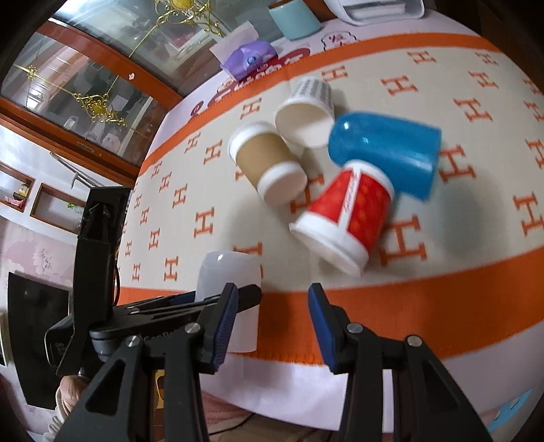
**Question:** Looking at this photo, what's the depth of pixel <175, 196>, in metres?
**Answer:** 0.398 metres

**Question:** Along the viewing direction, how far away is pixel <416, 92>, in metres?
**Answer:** 0.183 metres

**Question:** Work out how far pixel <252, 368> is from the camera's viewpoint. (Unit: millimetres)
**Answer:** 204 millimetres

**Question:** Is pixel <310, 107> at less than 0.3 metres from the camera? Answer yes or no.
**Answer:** Yes

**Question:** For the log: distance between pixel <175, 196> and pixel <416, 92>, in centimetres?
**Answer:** 46.9 centimetres

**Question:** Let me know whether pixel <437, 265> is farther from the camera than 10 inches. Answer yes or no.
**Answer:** No

